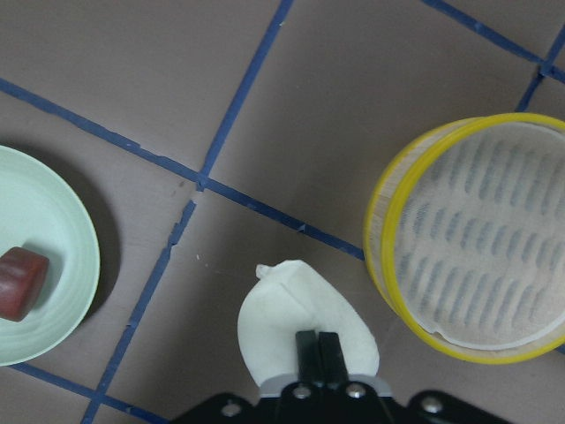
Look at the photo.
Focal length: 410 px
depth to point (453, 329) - 358 millimetres.
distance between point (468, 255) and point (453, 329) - 66 millimetres.
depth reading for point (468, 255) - 362 millimetres.
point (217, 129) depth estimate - 378 millimetres.
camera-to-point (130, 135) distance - 373 millimetres.
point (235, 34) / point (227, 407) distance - 337 millimetres.
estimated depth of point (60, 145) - 370 millimetres.
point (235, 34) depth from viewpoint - 367 millimetres.
